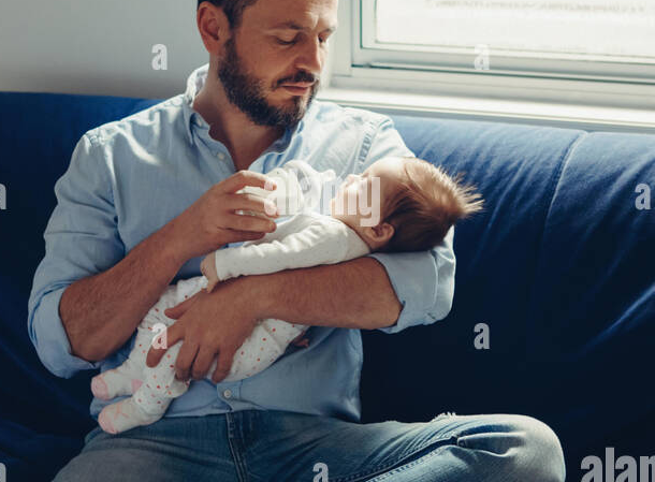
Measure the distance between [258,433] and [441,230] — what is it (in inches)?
14.9

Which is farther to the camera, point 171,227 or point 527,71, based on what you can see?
point 527,71

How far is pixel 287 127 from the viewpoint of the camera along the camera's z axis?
2038mm

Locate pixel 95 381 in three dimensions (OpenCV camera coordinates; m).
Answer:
(-0.33, 0.20, 1.97)

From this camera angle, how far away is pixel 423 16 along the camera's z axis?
2.60 m

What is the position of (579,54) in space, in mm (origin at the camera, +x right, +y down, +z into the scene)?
(446, -331, 2498)

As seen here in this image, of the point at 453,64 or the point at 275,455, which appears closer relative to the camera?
the point at 275,455

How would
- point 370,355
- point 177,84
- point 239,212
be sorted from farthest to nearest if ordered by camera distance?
point 177,84, point 370,355, point 239,212

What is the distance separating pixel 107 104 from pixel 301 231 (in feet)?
2.33

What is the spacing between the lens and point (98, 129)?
6.87ft

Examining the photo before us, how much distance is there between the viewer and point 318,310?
1880 mm

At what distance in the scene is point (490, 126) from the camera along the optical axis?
2.28 metres

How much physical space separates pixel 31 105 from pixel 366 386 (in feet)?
2.61

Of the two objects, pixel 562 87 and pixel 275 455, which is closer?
pixel 275 455

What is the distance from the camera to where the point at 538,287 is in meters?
2.11

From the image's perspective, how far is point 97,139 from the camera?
2.07 meters

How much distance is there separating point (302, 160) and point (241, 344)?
0.29 meters

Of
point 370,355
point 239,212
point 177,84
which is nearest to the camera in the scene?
point 239,212

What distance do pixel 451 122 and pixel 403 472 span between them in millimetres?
701

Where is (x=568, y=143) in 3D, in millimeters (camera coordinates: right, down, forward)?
(376, -153, 2200)

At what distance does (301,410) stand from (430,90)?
2.69ft

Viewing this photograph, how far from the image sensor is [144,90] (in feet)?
8.68

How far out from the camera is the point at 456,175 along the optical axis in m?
2.20
